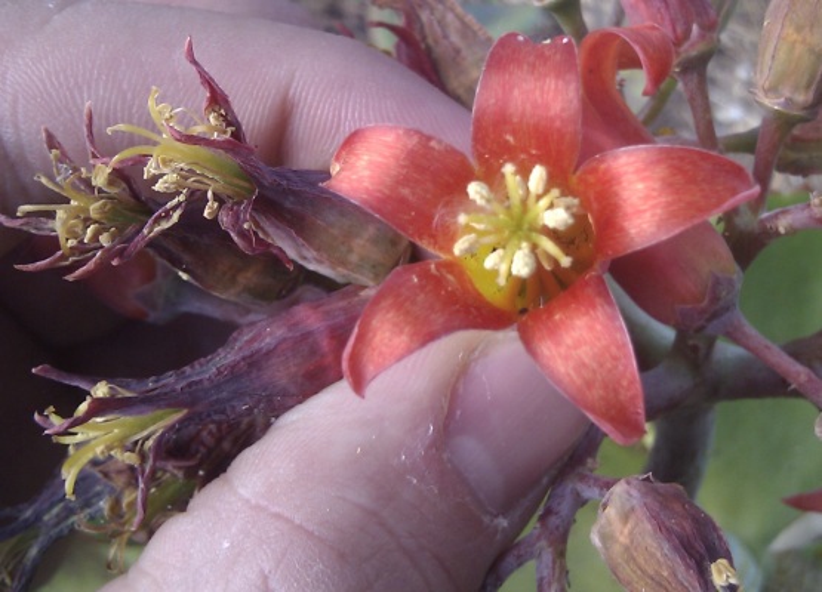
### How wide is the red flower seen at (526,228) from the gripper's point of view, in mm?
Looks like 34 millimetres.

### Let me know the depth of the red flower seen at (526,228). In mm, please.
Its depth is about 117 millimetres.

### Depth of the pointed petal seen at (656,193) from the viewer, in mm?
Somewhere near 105 millimetres.

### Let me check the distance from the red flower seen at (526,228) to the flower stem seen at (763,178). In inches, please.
That's roughly 0.9 inches.

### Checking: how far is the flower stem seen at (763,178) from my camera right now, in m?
That's 0.124 metres.

